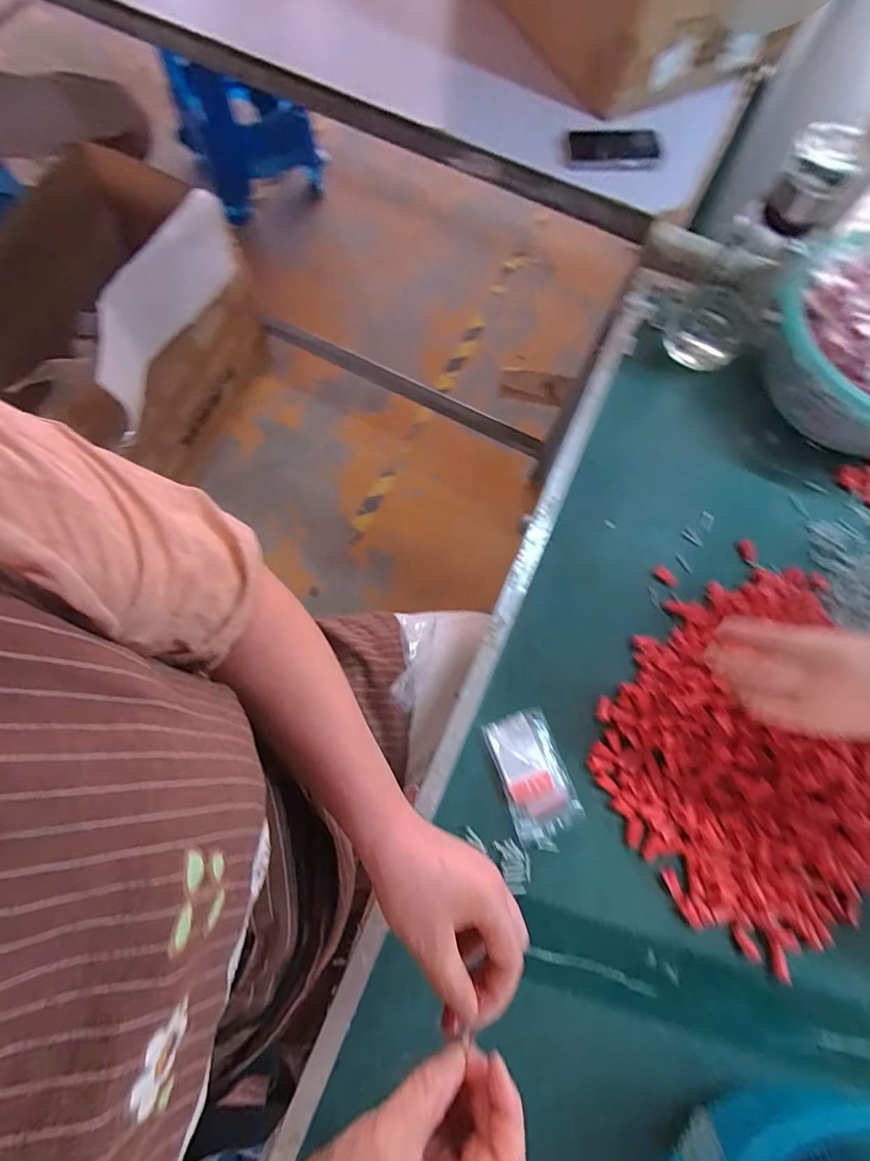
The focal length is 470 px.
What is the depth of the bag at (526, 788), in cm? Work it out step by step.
Opposite edges: (498, 720), (552, 849)
Actual span ≈ 13.5 cm
Apparent span = √((552 − 498)² + (849 − 720)²) = 140 px
Distance from the camera = focal length × actual span / apparent span = 470 × 13.5 / 140 = 45.3 cm
